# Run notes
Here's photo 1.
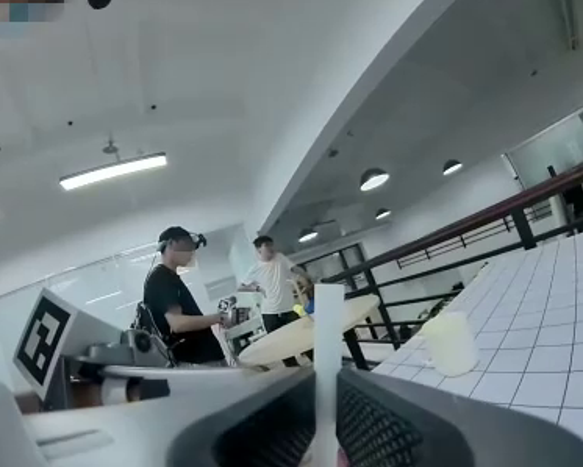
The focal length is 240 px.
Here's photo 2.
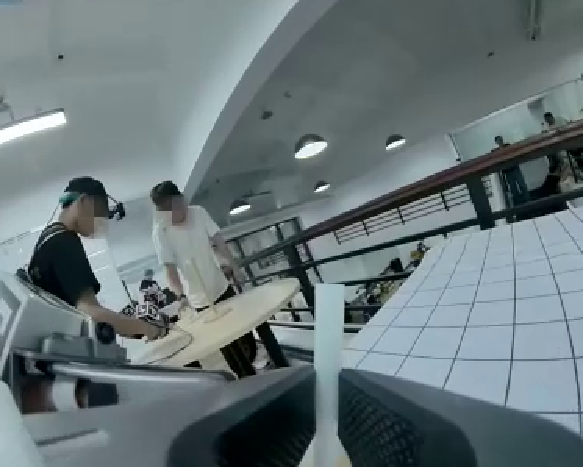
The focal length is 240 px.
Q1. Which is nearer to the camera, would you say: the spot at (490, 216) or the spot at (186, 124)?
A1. The spot at (490, 216).

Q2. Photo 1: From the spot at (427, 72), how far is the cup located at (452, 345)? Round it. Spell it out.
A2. Four hundred sixty-five centimetres.

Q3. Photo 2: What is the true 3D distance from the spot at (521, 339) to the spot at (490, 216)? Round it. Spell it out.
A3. Seventy-five centimetres.

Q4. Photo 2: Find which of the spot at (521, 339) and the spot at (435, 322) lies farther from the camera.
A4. The spot at (435, 322).

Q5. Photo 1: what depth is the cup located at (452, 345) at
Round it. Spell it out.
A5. Thirty centimetres.

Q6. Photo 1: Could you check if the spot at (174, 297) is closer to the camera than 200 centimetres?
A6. Yes.

